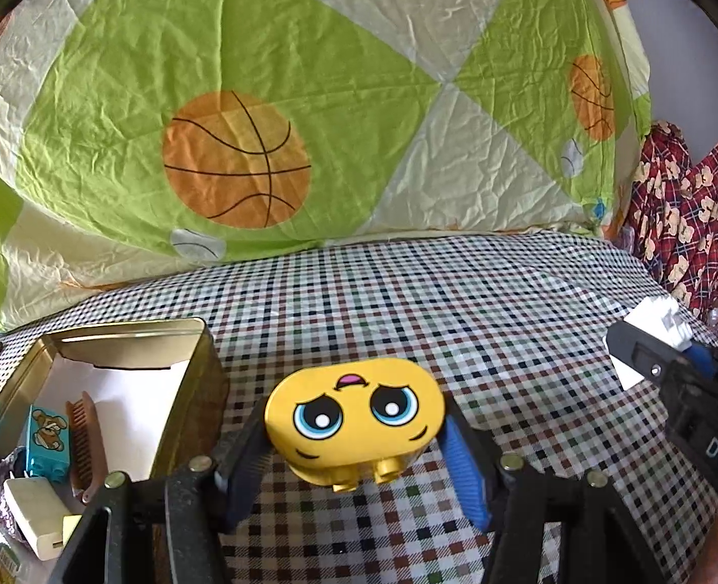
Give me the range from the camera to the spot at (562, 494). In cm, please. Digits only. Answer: 5.7
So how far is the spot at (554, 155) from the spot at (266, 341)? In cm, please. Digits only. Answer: 47.2
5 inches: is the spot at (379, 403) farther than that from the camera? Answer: nope
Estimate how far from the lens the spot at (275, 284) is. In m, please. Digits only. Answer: 0.316
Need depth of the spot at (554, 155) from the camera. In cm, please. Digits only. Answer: 37.5
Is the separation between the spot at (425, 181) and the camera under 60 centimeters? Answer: yep
